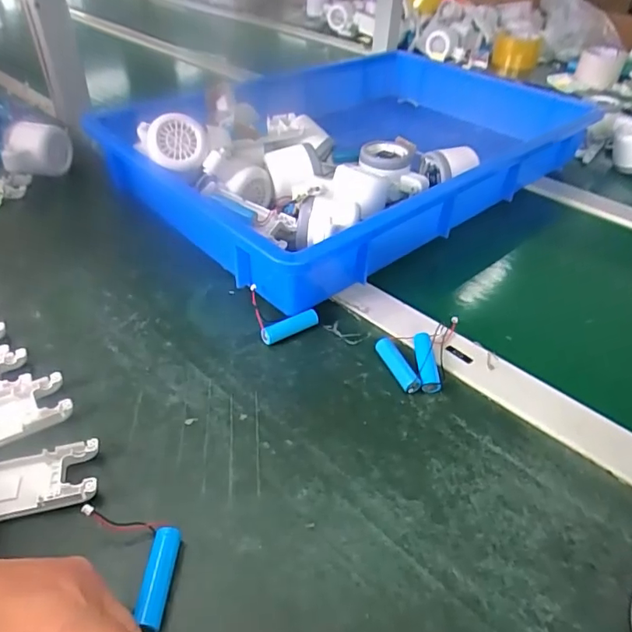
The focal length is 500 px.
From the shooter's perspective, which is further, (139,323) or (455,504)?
(139,323)

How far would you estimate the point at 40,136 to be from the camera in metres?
0.589

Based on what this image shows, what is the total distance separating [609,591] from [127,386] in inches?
13.11

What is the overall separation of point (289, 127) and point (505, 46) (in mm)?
732

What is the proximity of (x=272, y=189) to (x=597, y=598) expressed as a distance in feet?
1.402

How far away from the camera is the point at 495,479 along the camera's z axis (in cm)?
32.8

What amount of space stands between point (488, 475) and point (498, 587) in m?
0.070

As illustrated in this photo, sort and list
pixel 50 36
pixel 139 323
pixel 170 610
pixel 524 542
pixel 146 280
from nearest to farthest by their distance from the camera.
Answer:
pixel 170 610 < pixel 524 542 < pixel 139 323 < pixel 146 280 < pixel 50 36

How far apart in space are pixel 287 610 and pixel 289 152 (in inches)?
16.45

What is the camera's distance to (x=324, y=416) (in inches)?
14.17

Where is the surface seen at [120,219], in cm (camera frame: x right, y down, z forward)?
(-21.4, -10.6, 54.9)

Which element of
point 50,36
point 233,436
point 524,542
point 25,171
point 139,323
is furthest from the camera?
point 50,36

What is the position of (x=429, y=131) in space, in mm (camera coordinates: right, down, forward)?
(185, -301, 819)

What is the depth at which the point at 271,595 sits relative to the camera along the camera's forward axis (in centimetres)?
27.1

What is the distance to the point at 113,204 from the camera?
0.566 m

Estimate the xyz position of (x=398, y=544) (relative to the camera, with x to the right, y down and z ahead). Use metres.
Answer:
(0.048, 0.134, 0.294)

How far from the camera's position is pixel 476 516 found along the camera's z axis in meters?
0.308

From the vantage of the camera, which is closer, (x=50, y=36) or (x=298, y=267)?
(x=298, y=267)

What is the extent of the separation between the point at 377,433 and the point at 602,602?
157mm

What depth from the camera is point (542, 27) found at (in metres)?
1.063

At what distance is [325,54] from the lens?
111.3cm

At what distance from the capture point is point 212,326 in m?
0.420

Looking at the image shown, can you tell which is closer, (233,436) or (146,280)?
(233,436)
